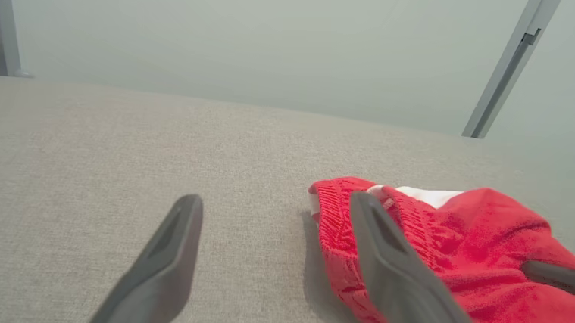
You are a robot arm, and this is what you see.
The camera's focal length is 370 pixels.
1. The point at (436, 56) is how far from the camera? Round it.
30 inches
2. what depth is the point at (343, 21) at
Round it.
27 inches
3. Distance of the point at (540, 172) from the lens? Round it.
18 inches
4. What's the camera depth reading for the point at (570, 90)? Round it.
32 inches
